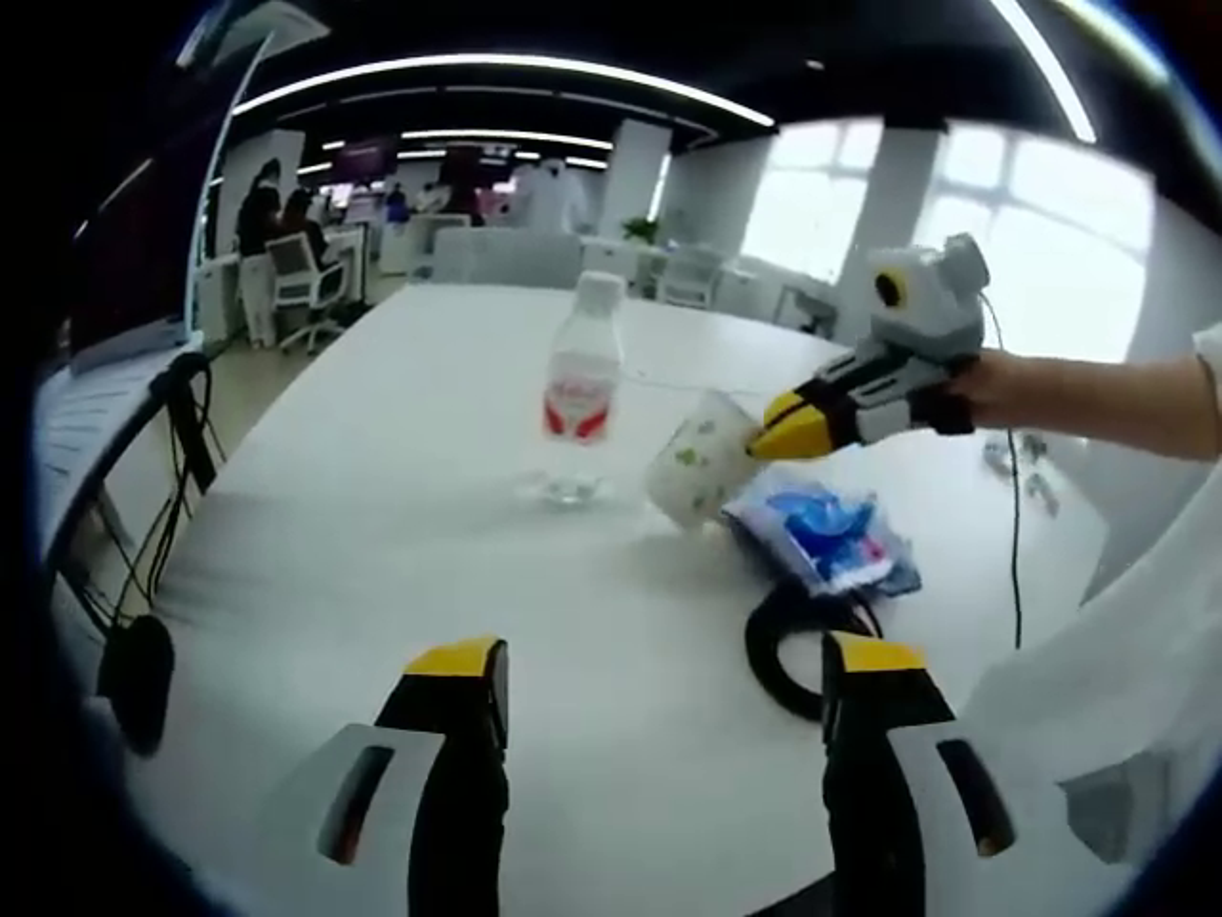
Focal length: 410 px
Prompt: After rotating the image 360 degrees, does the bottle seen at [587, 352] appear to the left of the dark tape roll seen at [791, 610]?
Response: yes

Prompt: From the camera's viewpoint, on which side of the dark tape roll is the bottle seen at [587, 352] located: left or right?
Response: left

